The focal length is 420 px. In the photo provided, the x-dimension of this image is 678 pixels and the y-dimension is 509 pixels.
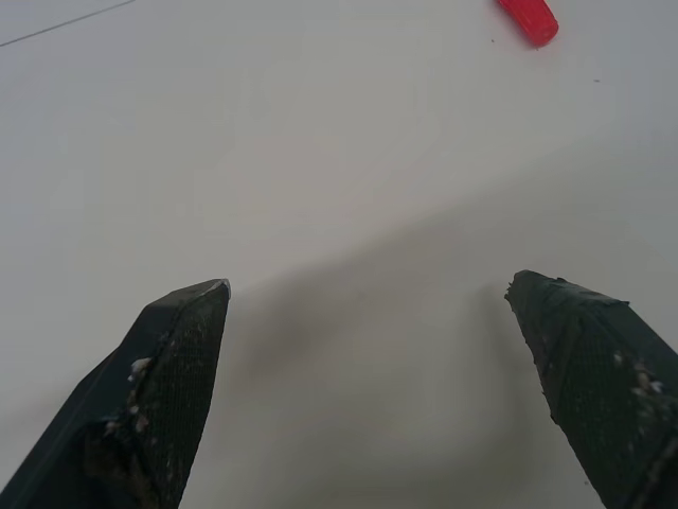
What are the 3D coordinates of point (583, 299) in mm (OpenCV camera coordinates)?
(44, 8, 76)

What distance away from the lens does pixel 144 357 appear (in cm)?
6.3

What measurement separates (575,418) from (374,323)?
0.059 meters

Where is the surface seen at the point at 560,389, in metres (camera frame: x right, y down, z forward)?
(0.042, 0.026, 0.080)

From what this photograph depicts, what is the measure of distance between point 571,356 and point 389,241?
0.226 ft

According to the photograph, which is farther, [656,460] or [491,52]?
[491,52]

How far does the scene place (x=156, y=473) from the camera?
0.062 meters

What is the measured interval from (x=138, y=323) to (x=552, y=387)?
7.9 centimetres

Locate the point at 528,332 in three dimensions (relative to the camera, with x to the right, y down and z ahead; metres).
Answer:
(0.042, 0.017, 0.093)

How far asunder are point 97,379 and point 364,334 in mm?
75

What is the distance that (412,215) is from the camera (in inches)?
5.44

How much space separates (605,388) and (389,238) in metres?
0.079

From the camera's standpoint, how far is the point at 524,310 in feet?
0.309

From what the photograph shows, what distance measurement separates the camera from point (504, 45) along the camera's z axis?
0.162 meters

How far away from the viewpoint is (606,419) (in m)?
0.067

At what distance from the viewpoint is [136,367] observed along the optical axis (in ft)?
0.203

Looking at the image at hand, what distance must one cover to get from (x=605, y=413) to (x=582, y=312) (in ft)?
0.055

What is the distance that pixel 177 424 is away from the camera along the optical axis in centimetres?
6.9

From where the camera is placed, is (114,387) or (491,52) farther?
(491,52)

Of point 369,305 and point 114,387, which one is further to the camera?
point 369,305

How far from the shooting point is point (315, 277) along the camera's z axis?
0.133m
